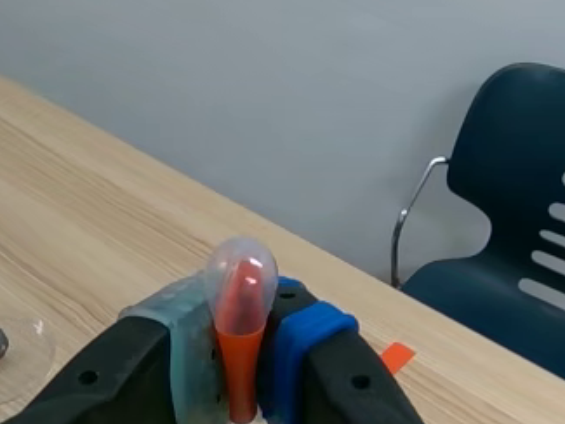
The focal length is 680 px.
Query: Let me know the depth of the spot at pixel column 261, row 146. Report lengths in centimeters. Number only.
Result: 119.6
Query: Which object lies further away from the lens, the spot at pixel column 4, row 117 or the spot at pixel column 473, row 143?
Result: spot at pixel column 473, row 143
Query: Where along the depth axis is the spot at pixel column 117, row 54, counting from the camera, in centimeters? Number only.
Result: 110.8
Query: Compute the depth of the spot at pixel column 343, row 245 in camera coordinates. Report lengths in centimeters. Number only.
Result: 129.8
